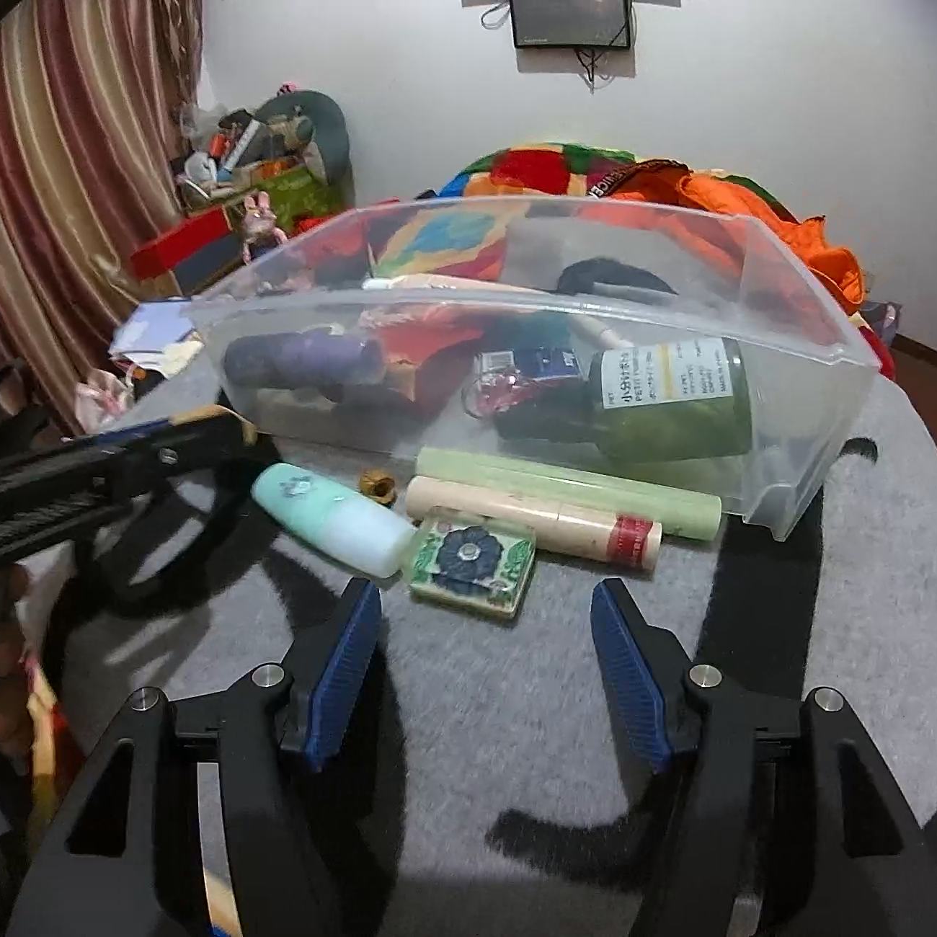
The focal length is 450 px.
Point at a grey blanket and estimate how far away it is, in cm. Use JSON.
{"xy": [512, 818], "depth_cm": 8.3}
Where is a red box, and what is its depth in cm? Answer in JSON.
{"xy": [204, 229], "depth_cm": 91.6}
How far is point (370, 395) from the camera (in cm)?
15.7
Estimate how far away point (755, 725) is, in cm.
6.1
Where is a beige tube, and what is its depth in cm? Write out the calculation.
Position in the image: (564, 528)
Opposite edges: (405, 496), (659, 547)
Span in pixels = sqrt((659 - 405)^2 + (547 - 496)^2) = 259 px
Physical span: about 8.3 cm
Depth = focal length * physical span / span in pixels = 450 * 8.3 / 259 = 14.4 cm
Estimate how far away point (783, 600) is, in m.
0.117
